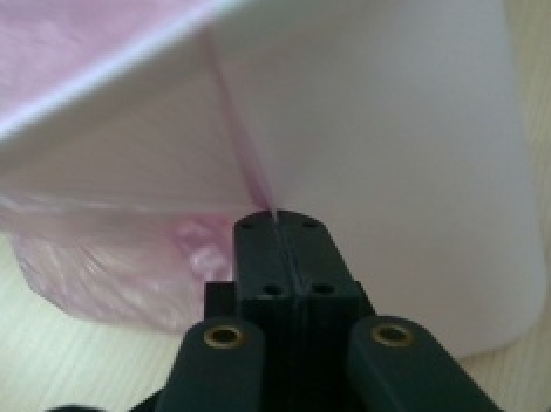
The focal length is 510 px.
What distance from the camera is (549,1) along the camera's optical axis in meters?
0.27

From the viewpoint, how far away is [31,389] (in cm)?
28.5

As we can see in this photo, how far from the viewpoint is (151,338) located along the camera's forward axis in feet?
0.86

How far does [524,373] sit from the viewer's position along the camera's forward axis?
0.17 metres

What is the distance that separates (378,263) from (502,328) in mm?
67

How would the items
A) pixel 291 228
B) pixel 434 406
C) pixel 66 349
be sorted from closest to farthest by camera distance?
pixel 434 406 → pixel 291 228 → pixel 66 349

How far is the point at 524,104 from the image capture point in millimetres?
237

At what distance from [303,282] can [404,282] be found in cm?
6.9

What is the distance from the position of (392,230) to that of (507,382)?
0.288 feet

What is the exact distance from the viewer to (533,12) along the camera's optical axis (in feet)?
0.88

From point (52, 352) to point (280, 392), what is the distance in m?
0.26

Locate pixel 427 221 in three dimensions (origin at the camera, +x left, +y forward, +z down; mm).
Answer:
(-35, 122, 4)

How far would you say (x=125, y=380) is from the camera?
0.25 metres

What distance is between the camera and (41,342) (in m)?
0.31

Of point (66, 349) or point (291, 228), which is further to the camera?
point (66, 349)

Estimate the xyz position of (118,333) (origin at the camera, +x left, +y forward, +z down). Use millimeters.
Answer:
(88, 277, 72)

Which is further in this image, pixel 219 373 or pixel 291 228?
pixel 291 228

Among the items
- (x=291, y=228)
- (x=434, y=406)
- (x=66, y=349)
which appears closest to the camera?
(x=434, y=406)

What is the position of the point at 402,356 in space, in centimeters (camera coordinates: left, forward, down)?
(-1.6, 6.6, 1.9)

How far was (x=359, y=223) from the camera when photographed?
0.12m

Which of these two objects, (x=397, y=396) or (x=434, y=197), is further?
(x=434, y=197)
